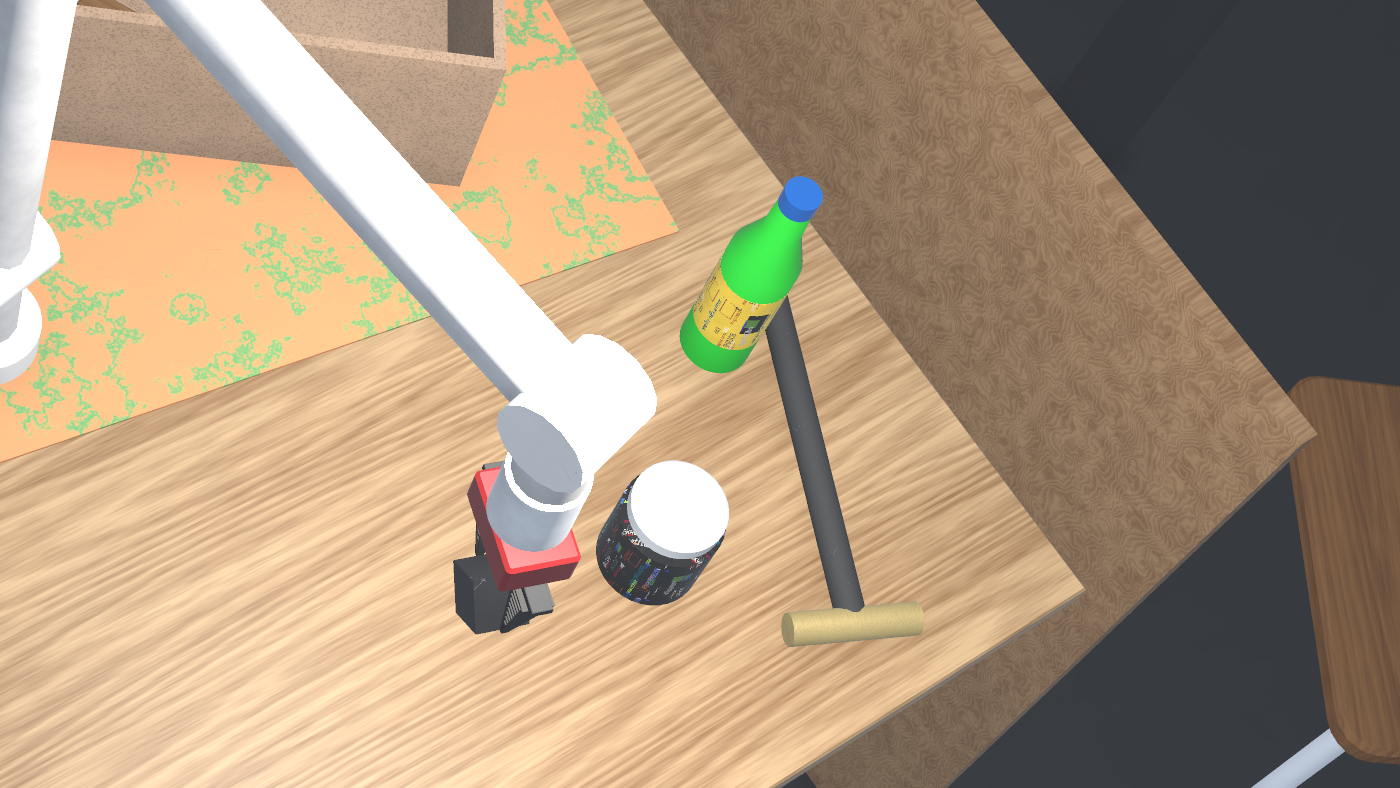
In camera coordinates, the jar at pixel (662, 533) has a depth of 2.06 m.
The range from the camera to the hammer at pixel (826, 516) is 2.19 m.
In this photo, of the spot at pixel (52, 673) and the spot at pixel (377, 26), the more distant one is the spot at pixel (377, 26).
